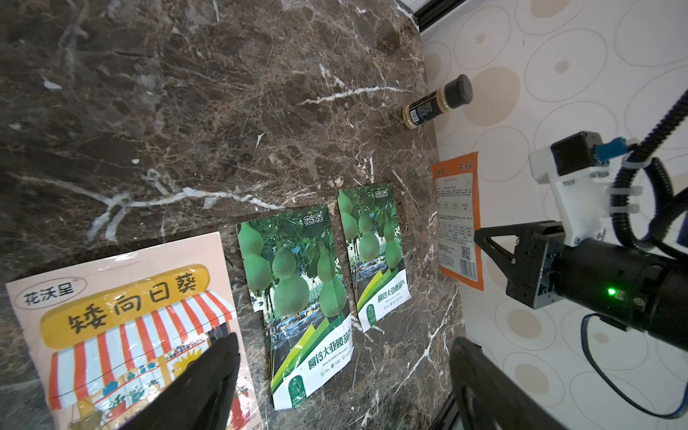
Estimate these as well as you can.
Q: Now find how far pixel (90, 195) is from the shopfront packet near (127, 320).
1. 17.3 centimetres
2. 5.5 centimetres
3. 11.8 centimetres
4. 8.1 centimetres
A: 4
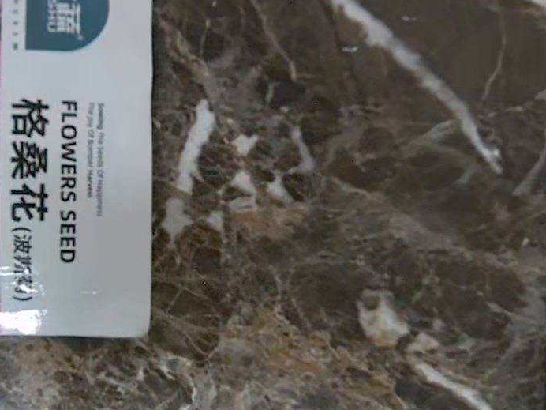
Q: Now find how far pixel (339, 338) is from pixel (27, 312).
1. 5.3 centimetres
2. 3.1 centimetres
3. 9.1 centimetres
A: 3
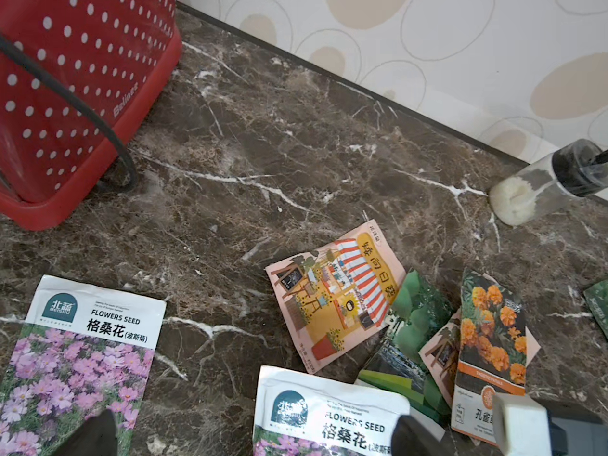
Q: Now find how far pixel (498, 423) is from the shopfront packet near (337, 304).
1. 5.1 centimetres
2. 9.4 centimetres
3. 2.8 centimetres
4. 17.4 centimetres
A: 4
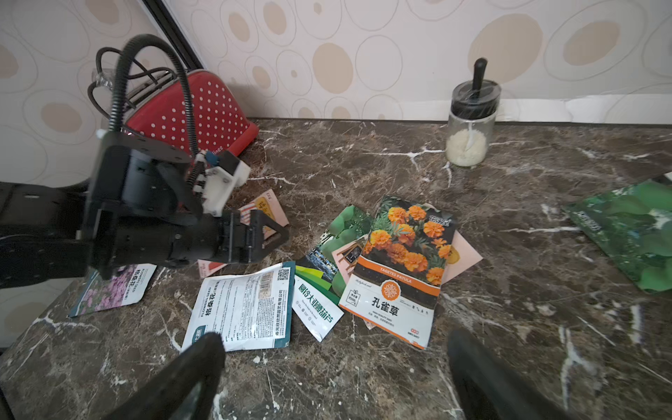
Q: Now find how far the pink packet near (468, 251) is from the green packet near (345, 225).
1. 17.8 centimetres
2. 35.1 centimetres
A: 1
